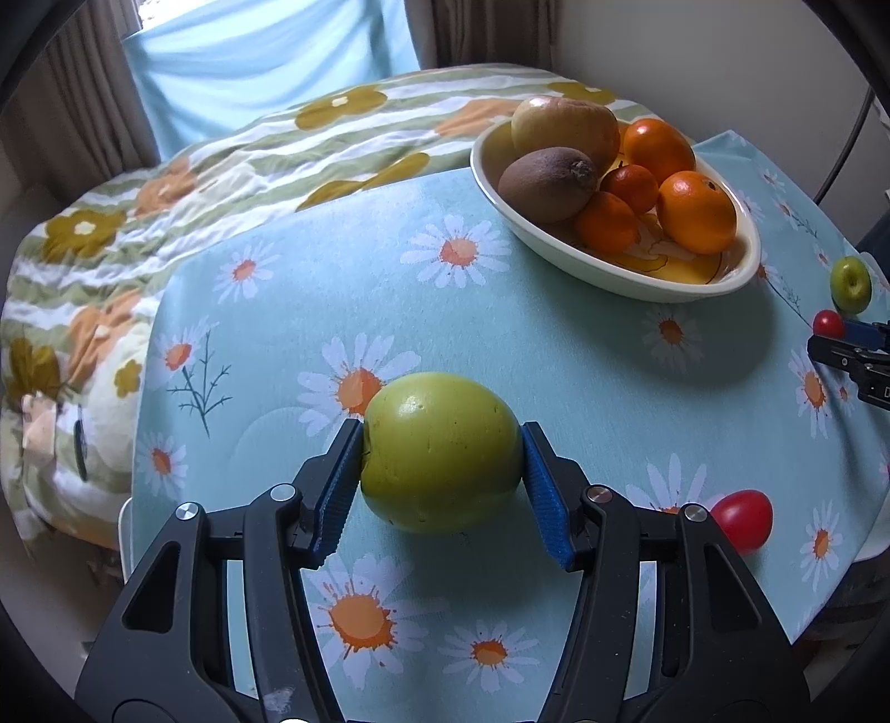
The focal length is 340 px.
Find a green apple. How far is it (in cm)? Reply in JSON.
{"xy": [439, 451], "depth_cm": 9.3}
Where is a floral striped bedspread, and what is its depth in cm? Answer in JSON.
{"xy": [168, 182], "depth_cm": 69.9}
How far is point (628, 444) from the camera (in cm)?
12.8
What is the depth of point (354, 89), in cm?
81.2
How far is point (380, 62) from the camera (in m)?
1.058
